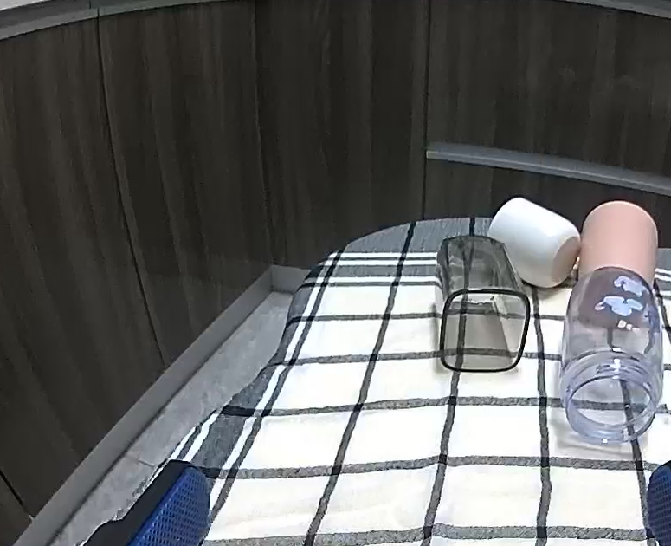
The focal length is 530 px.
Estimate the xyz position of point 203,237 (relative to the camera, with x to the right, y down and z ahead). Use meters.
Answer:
(-0.266, -0.074, 1.047)

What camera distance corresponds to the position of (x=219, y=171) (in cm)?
105.2

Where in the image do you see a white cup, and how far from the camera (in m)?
(534, 240), 0.413 m

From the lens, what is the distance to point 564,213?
96.6 cm

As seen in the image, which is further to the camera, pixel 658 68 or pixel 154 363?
pixel 154 363

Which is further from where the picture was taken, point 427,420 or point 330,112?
point 330,112

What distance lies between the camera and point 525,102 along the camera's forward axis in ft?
2.966

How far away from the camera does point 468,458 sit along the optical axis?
281mm

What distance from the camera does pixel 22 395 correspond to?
2.158 ft

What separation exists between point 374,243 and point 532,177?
569mm

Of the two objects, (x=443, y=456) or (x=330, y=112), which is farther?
(x=330, y=112)

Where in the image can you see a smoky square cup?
[482, 306]

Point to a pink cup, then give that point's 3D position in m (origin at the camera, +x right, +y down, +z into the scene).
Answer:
[621, 244], at (0.224, -0.025, 0.376)

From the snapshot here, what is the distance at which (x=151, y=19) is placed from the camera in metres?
0.772

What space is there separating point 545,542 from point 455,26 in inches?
35.37

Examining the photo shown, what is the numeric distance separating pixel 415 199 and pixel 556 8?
484 mm

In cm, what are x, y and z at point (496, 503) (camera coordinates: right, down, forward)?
(8.2, 12.1, 25.0)

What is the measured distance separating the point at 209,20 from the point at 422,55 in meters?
0.411

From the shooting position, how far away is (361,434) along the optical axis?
304 millimetres

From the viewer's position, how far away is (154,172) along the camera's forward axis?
87.6 cm
